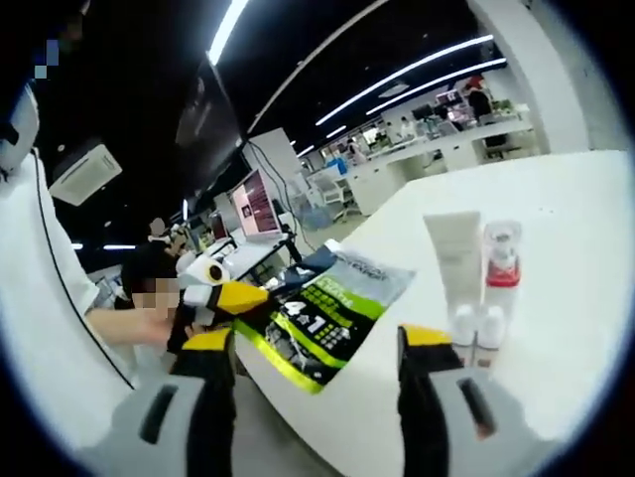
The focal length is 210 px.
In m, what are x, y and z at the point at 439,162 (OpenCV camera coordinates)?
(2.299, -1.399, 3.213)

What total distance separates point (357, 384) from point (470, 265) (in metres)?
0.21

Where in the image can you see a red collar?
[501, 260]

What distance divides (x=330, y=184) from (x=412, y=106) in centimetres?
311.7

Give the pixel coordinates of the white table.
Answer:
(574, 298)

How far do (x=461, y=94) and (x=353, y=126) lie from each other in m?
2.92

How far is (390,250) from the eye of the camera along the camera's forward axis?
1.767 ft

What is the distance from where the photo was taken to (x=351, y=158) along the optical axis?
14.559 ft

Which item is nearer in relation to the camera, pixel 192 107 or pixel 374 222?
pixel 192 107

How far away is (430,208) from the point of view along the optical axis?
25.48 inches

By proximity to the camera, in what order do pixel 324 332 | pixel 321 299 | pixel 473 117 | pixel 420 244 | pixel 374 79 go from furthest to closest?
pixel 374 79, pixel 473 117, pixel 420 244, pixel 321 299, pixel 324 332

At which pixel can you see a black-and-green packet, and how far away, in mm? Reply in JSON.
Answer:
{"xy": [323, 316], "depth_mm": 144}

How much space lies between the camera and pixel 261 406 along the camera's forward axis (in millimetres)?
257

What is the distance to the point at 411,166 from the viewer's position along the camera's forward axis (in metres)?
2.83

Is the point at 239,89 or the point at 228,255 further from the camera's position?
the point at 239,89

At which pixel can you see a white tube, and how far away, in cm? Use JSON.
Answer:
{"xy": [454, 260], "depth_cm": 17.1}

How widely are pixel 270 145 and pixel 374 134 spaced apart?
2.57m

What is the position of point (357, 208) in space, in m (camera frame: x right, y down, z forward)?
(0.743, -0.520, 3.620)

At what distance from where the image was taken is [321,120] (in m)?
4.74

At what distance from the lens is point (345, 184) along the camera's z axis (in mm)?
3538

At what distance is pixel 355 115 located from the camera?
464.4 centimetres
